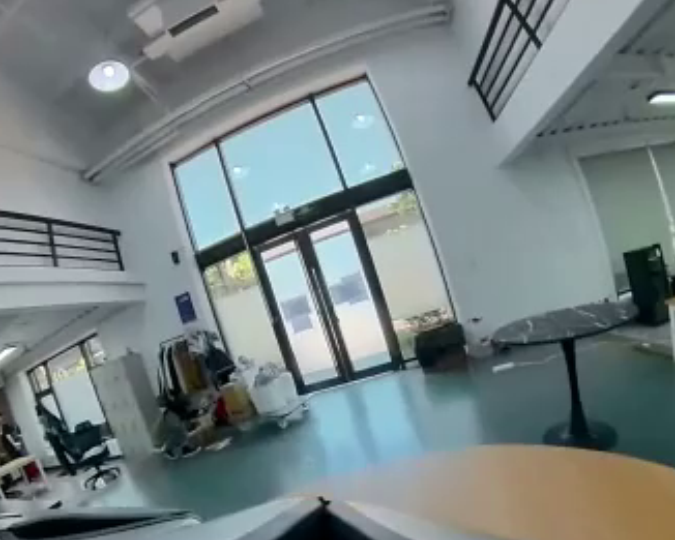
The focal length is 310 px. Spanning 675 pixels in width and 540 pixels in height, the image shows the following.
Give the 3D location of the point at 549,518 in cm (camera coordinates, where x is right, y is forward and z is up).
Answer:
(29.1, 28.1, -30.7)

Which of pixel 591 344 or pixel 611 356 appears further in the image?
pixel 591 344

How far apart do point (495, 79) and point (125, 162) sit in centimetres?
525.8

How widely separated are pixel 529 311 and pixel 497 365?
109.1cm

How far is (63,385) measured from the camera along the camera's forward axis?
4882 mm

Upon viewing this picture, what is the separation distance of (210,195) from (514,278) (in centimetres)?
446.2

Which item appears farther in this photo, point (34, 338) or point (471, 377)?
point (34, 338)

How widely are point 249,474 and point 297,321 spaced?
2.399 m

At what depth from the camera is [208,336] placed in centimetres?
411.2

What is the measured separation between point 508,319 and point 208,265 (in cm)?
430.6

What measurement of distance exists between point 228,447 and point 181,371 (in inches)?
56.10

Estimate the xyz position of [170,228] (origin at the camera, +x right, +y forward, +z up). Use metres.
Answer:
(-2.522, 4.538, 0.719)

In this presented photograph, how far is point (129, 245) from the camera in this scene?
4599 mm

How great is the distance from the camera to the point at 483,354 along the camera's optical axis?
11.452 feet

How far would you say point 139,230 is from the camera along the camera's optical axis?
15.111ft

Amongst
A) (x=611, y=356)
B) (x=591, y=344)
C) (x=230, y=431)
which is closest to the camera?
(x=611, y=356)

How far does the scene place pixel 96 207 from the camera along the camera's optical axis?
4.410 metres

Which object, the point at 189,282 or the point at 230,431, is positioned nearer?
the point at 230,431

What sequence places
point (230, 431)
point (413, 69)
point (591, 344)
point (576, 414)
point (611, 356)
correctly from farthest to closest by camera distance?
1. point (413, 69)
2. point (230, 431)
3. point (591, 344)
4. point (611, 356)
5. point (576, 414)

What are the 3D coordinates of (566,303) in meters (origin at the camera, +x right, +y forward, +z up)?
(2.974, 3.586, -0.292)

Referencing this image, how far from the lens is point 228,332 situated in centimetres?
449.4

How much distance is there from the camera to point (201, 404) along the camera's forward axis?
3.757 m

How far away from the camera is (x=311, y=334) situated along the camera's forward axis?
14.230 ft
